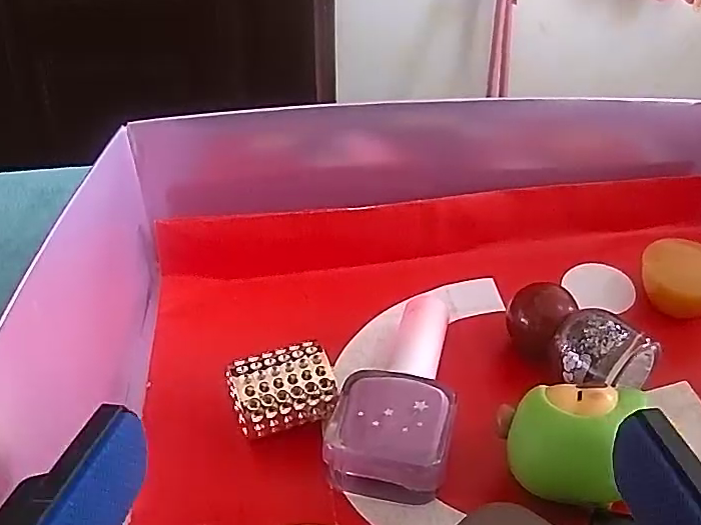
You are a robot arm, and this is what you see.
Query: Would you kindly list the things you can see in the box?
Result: I can see a studded gold cylinder, a purple container with stars, a pale pink cylinder, a dark red ball, a glittery jar, a green apple-like object, a yellow-orange object and some white shapes on a red lining.
Query: Measure how far the purple bottle seen at (x=390, y=441) and the studded gold box seen at (x=282, y=396) are from each other.
Result: ~0.036 metres.
Query: Planning a pinch grasp: is the studded gold box seen at (x=282, y=396) narrower than the 0.06 metres finger gap? Answer yes or no.
Result: Yes.
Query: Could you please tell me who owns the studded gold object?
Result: Sorry, I can't tell from the photo.
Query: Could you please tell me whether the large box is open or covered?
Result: The box is open at the top, so its contents are visible.
